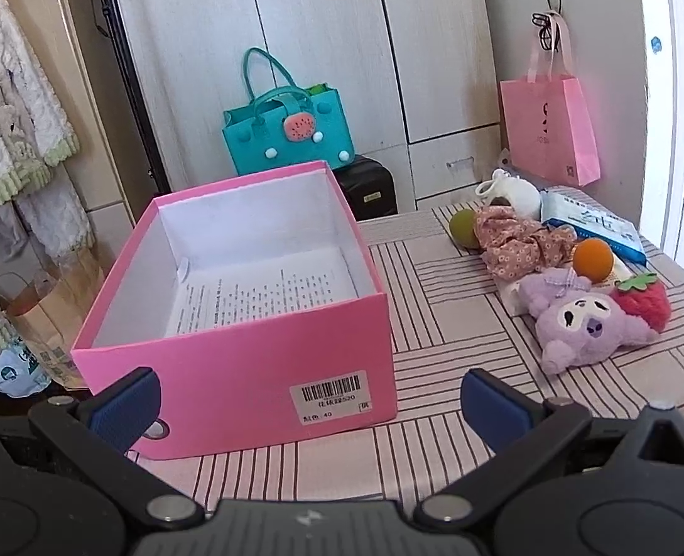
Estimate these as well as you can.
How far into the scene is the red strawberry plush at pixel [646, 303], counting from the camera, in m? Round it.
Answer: The depth is 0.33 meters.
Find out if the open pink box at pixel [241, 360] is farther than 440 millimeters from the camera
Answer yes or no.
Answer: no
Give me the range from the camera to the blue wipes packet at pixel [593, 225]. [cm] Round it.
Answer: The blue wipes packet at pixel [593, 225] sits about 44 centimeters away.
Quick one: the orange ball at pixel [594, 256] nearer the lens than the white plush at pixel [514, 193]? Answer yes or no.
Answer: yes
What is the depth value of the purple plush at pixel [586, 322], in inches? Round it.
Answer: It's roughly 13 inches from the lens.
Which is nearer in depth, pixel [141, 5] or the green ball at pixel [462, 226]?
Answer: The green ball at pixel [462, 226] is closer to the camera.
